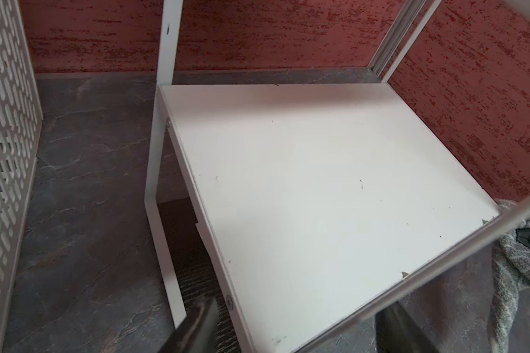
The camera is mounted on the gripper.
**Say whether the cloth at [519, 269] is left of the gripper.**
No.

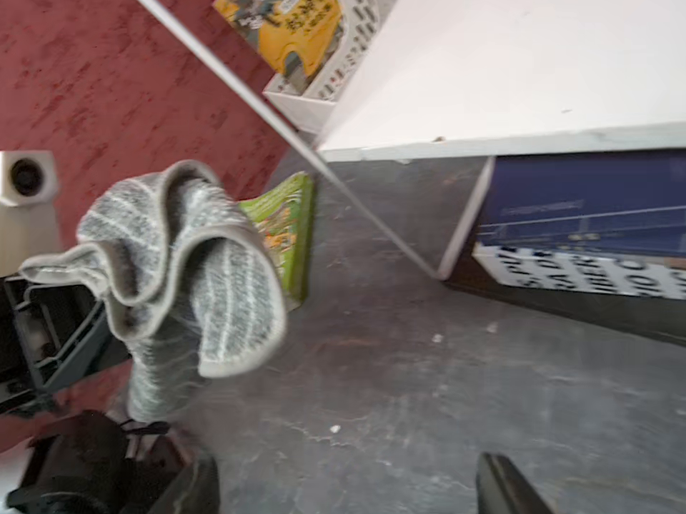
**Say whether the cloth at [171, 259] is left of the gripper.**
Yes.

